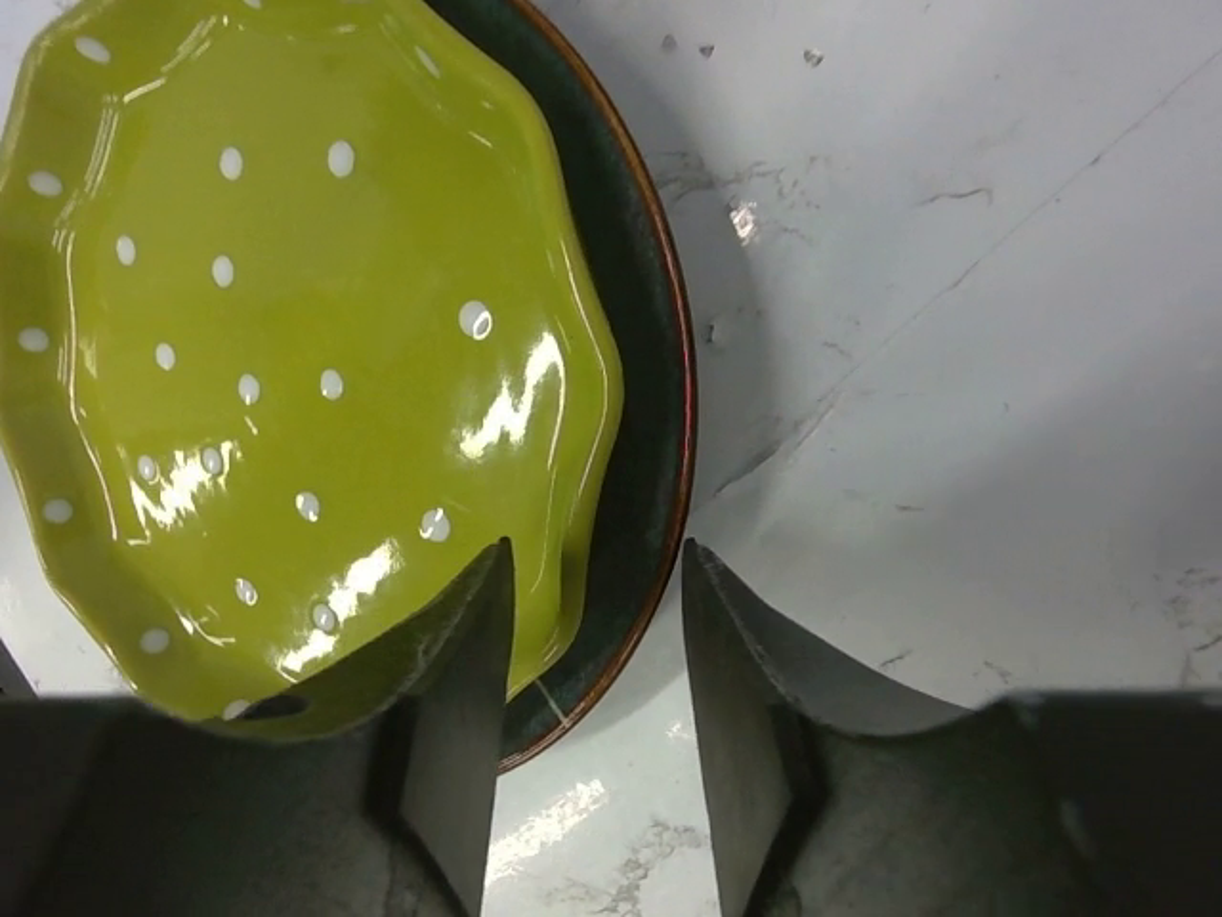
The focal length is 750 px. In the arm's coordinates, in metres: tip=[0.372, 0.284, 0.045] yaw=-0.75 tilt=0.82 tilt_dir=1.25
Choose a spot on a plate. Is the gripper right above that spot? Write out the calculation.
Plate: pixel (312, 363)
Where the gripper would land: (597, 564)
Gap right in the picture ≈ -0.079 m
Gap up in the picture ≈ 0.040 m
Picture right, in the arm's axes = (cos(yaw), sin(yaw)) = (cos(-0.75), sin(-0.75)) = (0.732, -0.682)
Picture up, in the arm's axes = (-sin(yaw), cos(yaw)) = (0.682, 0.732)
Move = gap right × picture right + gap up × picture up = -0.079 × (0.732, -0.682) + 0.040 × (0.682, 0.732) = (-0.031, 0.083) m
Goal = tip + move = (0.372, 0.284) + (-0.031, 0.083) = (0.341, 0.367) m
Distance to move = √((-0.031)² + 0.083²) = 0.089 m
Lined up (within 0.02 m)? 0.089 ≥ 0.02, so no
